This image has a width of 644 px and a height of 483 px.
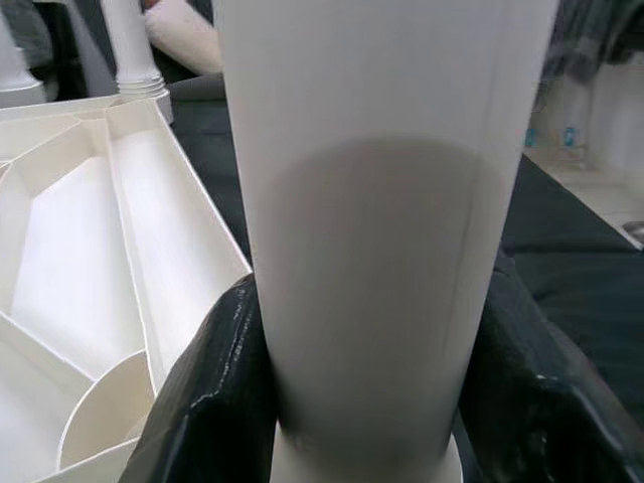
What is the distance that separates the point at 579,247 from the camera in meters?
0.276

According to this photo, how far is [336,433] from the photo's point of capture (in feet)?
0.214

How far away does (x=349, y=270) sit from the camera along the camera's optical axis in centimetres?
5.3

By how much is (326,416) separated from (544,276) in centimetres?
22.2

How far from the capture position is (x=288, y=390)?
6.6 centimetres

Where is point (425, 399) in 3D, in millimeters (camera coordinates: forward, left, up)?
(62, -14, -26)

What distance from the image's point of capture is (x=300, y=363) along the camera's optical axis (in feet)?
0.201

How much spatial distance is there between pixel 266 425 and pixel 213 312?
0.020 meters

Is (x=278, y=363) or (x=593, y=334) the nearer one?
(x=278, y=363)

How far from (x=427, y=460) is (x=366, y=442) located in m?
0.014

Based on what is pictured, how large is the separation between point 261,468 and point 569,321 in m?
0.200

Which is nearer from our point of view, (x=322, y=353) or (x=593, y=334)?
(x=322, y=353)

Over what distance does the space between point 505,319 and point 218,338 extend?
43 mm

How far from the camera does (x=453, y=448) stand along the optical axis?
0.076 m

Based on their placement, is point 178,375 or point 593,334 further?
point 593,334

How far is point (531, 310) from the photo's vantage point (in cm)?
6.3

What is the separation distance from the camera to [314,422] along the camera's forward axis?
6.6cm

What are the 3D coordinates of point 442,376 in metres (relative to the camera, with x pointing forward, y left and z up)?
(0.061, -0.017, -0.022)

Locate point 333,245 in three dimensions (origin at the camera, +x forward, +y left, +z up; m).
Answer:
(0.052, -0.001, -0.002)

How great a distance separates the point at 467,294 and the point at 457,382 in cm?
1.7

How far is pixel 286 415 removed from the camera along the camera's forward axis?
6.9 cm
